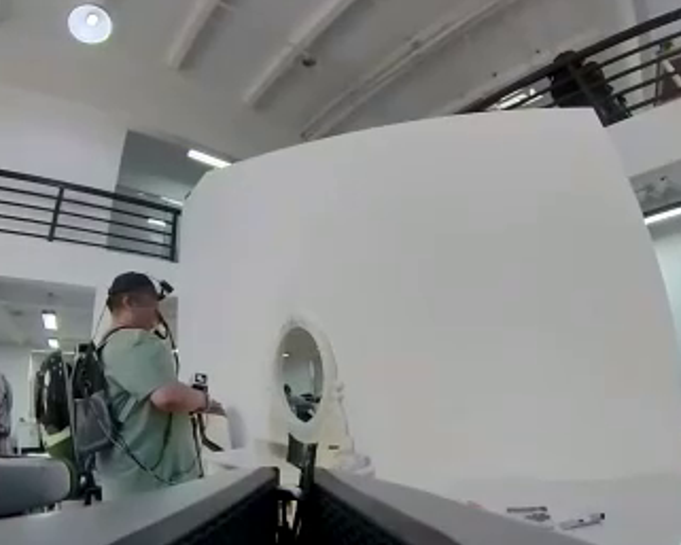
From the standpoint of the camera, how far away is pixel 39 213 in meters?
2.77

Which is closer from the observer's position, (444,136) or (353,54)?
(444,136)

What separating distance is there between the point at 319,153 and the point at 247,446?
83.46 inches

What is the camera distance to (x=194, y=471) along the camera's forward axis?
3.338 feet

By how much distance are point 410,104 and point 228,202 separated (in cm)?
413.7

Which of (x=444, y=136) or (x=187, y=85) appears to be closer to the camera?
(x=444, y=136)

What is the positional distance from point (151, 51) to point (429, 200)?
5.30 meters

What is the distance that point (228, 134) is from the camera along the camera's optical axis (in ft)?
16.73

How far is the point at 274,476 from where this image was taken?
3.58 inches

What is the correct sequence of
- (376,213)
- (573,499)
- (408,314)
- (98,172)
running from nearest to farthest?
(573,499) → (408,314) → (376,213) → (98,172)

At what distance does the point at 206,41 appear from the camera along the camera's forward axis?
4.24m

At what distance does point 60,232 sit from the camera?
2914 mm

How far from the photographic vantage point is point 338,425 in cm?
151.8

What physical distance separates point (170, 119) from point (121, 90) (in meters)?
0.89

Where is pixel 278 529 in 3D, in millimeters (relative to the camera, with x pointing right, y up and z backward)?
(-19, -88, -87)

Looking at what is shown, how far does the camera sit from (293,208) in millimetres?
2187

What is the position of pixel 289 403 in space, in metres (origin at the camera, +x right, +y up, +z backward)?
(-0.308, -0.814, -1.856)

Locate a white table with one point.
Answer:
(671,535)
